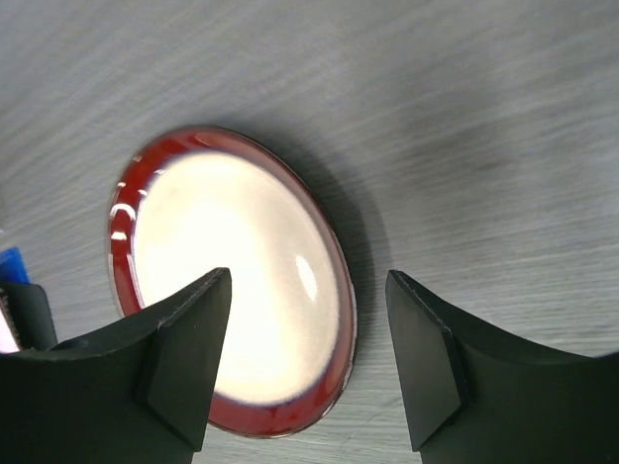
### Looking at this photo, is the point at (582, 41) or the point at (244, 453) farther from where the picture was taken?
point at (244, 453)

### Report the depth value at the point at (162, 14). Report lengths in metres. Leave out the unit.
0.244

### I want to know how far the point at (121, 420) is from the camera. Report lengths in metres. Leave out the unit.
0.067

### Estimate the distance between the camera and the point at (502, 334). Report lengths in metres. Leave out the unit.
0.085

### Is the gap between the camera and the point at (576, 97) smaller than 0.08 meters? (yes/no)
No.

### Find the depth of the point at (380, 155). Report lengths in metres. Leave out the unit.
0.194

